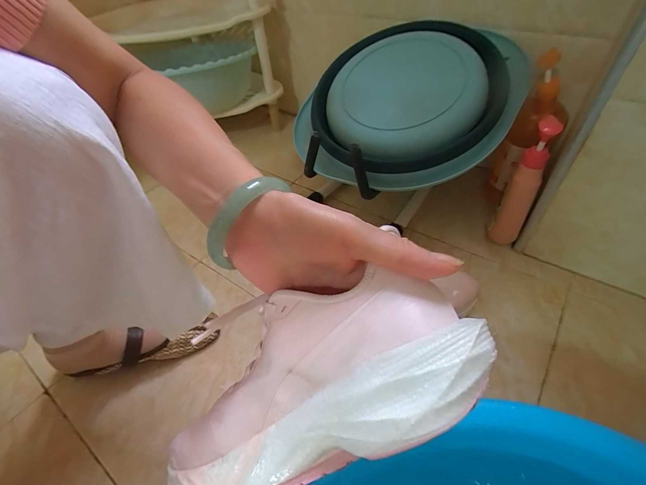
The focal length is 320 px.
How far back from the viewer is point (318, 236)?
173mm

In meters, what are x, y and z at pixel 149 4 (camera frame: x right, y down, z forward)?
(-0.474, -0.649, 0.873)

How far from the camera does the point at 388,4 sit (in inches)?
26.97

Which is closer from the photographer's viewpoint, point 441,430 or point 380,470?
point 441,430

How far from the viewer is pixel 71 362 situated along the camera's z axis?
44.6cm

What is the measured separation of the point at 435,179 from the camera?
51.4 centimetres

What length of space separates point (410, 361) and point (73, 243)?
0.803ft

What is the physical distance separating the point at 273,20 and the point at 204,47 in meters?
0.27

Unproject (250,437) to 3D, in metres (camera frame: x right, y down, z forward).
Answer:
(-0.041, 0.111, 0.182)

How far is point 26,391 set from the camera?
1.583 feet

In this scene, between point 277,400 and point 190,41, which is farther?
point 190,41

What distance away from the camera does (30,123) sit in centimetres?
18.2

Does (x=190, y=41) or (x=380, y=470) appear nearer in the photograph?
(x=380, y=470)

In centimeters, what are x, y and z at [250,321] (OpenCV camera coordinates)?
(-12.1, 13.2, 53.7)

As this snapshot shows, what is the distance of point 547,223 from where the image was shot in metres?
0.54

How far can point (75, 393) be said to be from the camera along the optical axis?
484 millimetres

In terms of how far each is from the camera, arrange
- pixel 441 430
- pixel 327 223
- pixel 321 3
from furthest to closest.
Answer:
pixel 321 3 > pixel 327 223 > pixel 441 430

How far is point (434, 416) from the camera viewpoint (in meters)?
0.14

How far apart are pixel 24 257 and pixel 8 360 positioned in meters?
0.48

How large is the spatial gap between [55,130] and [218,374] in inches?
15.85

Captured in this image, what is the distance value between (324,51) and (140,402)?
0.88 m

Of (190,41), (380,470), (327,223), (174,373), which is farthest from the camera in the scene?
(190,41)

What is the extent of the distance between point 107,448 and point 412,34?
0.84 meters
